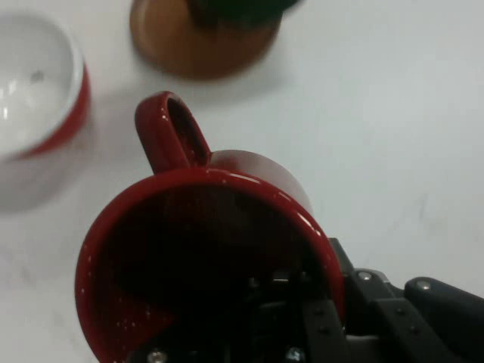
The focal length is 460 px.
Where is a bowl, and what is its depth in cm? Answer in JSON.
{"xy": [38, 84], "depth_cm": 43.6}
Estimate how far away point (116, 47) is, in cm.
46.0
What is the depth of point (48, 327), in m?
0.392
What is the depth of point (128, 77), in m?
0.449
